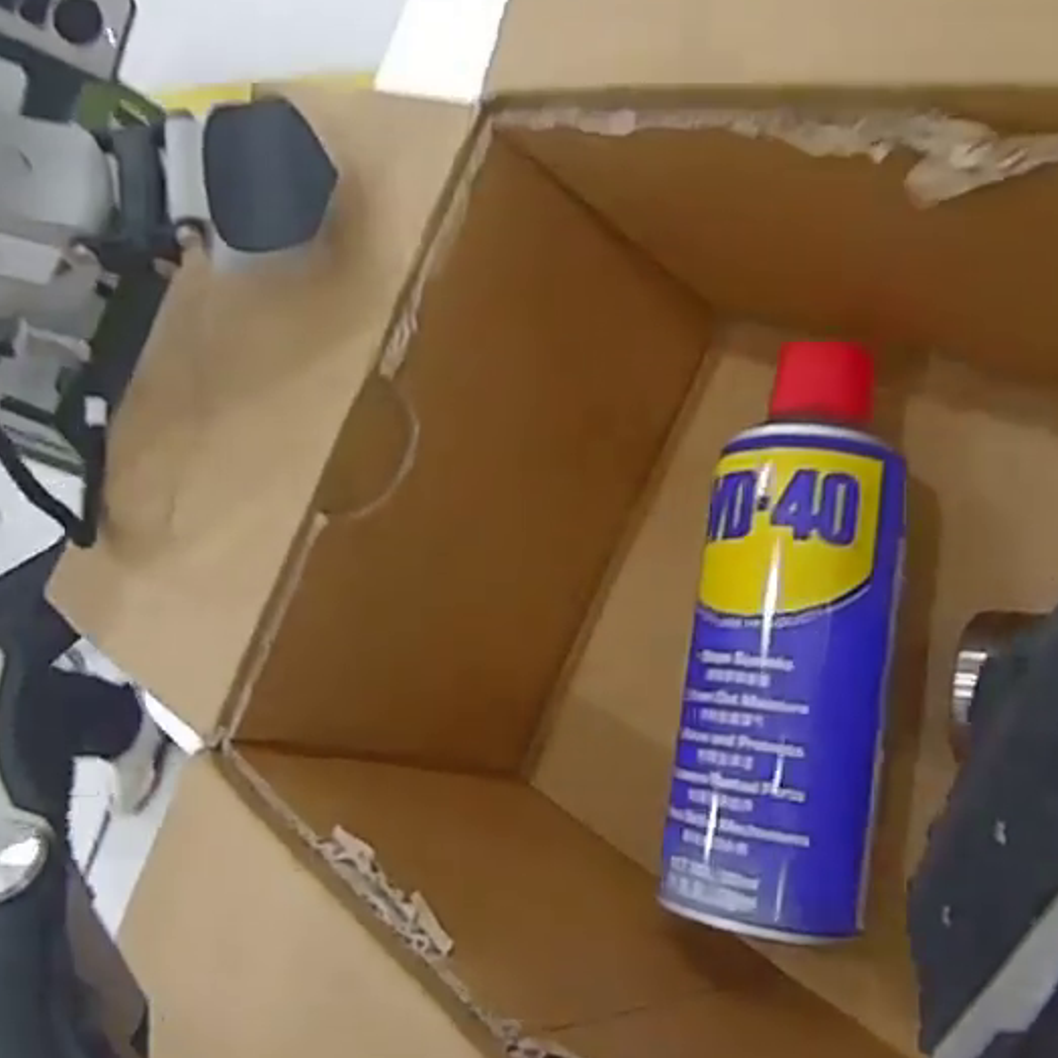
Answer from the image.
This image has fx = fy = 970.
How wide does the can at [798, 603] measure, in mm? 60
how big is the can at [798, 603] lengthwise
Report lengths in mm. 190
